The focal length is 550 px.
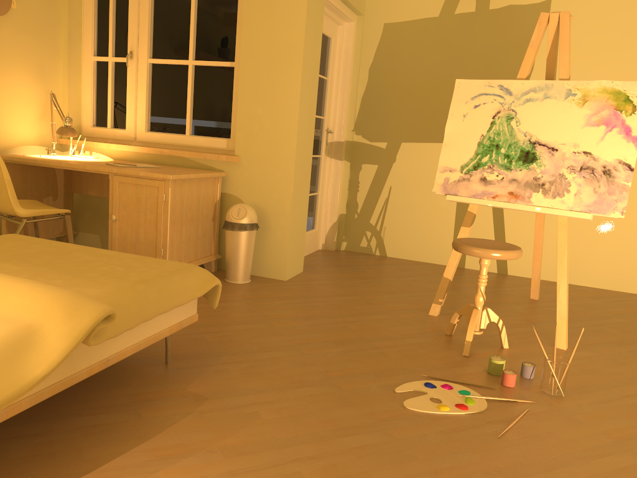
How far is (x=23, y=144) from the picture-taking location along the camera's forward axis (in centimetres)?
406

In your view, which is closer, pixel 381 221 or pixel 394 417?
pixel 394 417

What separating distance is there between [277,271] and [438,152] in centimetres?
188

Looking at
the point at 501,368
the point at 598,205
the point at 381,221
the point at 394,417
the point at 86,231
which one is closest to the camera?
the point at 394,417

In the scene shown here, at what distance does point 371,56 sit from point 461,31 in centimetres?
78

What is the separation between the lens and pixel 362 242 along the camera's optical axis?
5.15 meters

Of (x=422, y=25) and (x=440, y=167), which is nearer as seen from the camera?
(x=440, y=167)

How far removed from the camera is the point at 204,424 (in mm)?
1906

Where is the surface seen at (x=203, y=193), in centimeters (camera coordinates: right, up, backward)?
(-78, 31, -373)

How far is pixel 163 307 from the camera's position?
6.83 ft

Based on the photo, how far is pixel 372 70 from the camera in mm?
4898

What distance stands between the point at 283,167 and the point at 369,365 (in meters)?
1.72

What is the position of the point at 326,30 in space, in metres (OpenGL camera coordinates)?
(0.07, 1.72, -4.54)

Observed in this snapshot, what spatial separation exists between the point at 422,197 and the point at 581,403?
2.78 meters

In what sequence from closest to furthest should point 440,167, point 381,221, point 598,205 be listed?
point 598,205 → point 440,167 → point 381,221

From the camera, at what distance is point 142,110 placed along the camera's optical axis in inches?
168

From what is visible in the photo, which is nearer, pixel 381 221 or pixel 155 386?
pixel 155 386

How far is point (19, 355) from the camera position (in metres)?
1.46

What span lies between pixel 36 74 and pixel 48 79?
120mm

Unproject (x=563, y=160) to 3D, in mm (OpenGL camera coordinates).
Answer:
(1337, 426, -3013)

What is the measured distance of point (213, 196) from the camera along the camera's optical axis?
12.7ft

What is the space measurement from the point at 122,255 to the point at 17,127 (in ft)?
7.25

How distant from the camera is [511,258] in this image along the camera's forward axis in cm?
269
